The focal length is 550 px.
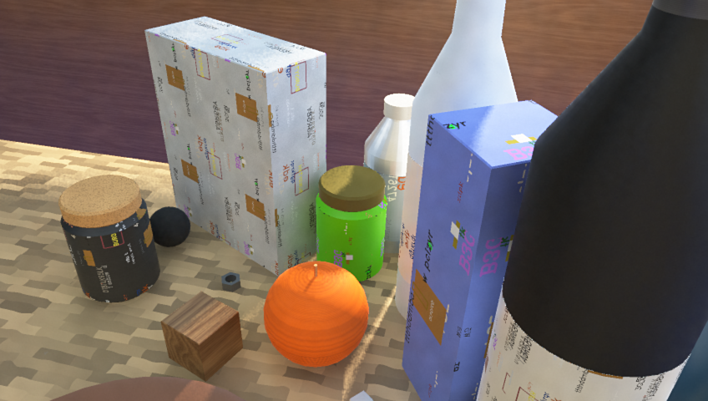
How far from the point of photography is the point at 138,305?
47.9 cm

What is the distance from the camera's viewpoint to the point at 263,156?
45.2 cm

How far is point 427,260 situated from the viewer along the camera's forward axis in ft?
1.148

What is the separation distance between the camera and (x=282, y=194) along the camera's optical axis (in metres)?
0.473

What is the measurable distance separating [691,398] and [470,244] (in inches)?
7.18

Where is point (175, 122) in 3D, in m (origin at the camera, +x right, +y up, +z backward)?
(-0.168, 0.074, -0.521)

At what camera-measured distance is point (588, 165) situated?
205 mm

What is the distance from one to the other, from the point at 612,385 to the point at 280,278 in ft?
0.804

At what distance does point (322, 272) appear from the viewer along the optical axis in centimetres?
40.8

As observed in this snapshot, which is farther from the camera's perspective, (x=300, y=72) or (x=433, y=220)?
(x=300, y=72)

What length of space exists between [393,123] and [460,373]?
0.232 metres

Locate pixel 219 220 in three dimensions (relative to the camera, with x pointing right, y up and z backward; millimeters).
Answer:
(-132, -19, -543)

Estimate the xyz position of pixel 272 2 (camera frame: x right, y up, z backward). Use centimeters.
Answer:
(-12.1, 29.4, -82.2)

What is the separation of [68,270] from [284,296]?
247 millimetres

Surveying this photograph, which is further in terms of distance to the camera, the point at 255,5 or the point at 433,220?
the point at 255,5

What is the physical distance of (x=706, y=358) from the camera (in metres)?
0.324

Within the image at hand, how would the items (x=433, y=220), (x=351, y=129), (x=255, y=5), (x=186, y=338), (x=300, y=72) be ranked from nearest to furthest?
(x=433, y=220), (x=186, y=338), (x=300, y=72), (x=255, y=5), (x=351, y=129)

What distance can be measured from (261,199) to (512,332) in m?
0.274

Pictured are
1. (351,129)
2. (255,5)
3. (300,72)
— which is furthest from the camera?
(351,129)

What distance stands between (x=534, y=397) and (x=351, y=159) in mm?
698

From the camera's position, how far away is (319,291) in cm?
39.4

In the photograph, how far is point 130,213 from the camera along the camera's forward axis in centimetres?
44.7

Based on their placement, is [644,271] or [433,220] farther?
[433,220]
